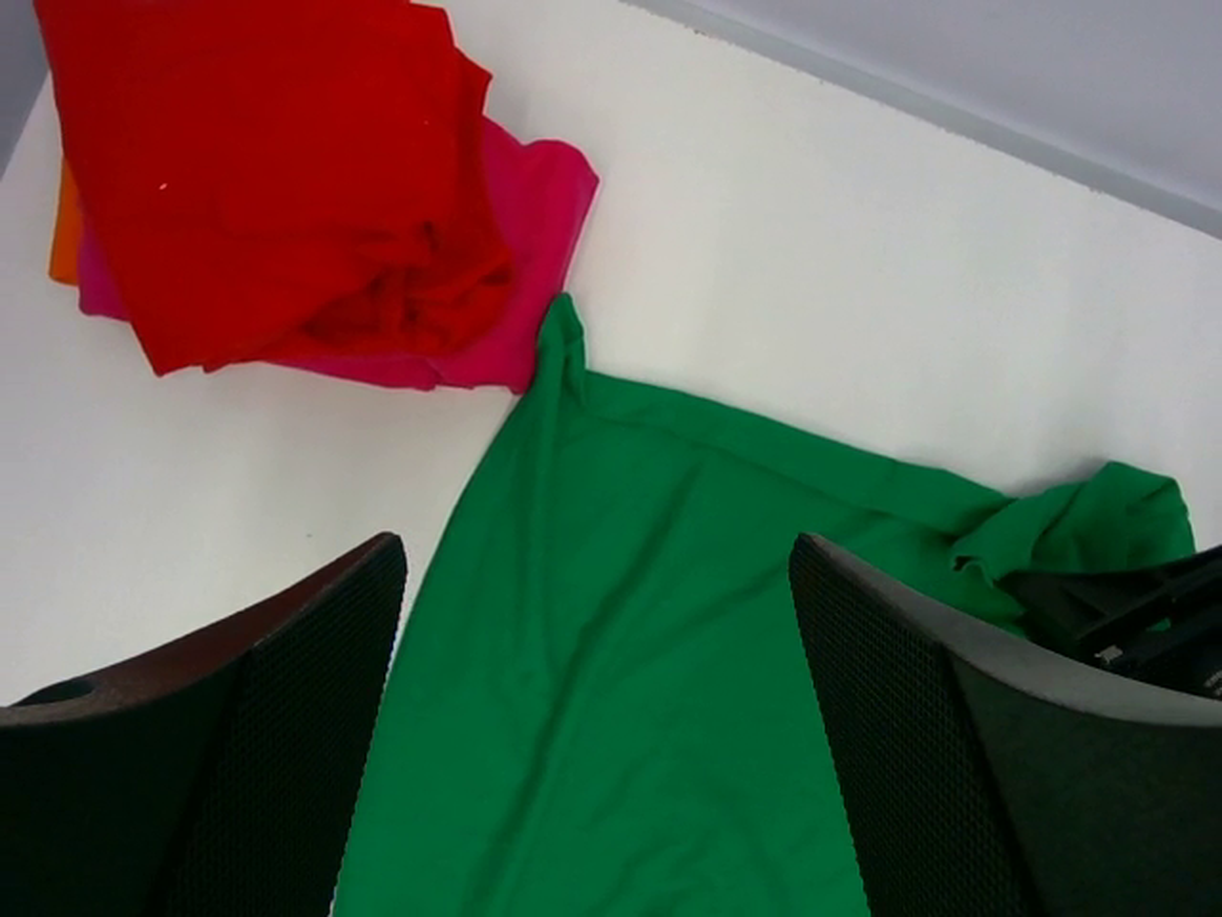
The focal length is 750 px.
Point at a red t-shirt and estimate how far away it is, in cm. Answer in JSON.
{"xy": [266, 172], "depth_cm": 36.0}
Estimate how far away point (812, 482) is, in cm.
49.6
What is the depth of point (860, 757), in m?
0.116
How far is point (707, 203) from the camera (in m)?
0.510
